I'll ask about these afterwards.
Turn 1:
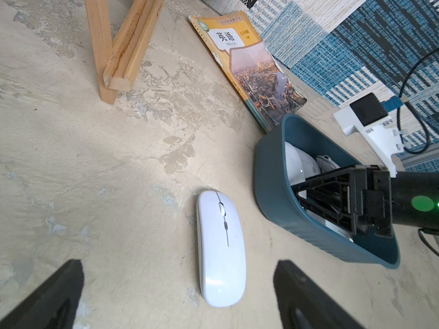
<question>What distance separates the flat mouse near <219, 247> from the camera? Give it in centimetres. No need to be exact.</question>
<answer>about 23 centimeters</answer>
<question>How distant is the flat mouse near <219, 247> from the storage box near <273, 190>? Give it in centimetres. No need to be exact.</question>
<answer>about 10 centimeters</answer>
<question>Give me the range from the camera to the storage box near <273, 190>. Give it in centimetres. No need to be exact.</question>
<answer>about 29 centimeters</answer>
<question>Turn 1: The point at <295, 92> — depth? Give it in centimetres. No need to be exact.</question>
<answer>about 50 centimeters</answer>
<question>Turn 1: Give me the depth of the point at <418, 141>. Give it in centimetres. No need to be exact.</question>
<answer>about 80 centimeters</answer>
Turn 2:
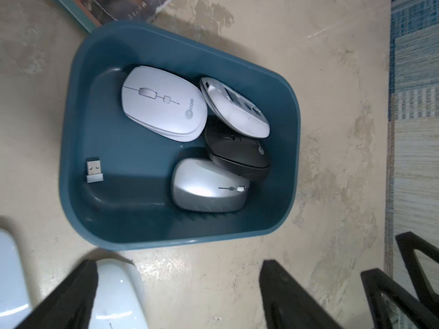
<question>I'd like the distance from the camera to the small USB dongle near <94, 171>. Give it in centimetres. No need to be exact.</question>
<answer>about 19 centimeters</answer>
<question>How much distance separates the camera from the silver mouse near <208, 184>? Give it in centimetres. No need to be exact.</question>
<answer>about 24 centimeters</answer>
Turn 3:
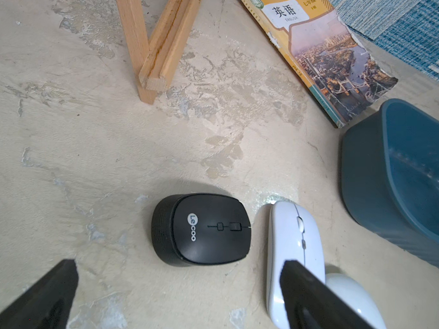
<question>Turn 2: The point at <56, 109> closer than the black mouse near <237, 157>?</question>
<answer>yes</answer>
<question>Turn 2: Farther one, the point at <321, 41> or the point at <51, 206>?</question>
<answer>the point at <321, 41></answer>
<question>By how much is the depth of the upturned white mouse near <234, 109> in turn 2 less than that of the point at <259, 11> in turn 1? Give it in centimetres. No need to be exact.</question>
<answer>28 centimeters</answer>
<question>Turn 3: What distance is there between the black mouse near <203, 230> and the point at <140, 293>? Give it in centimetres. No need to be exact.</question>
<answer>about 7 centimeters</answer>
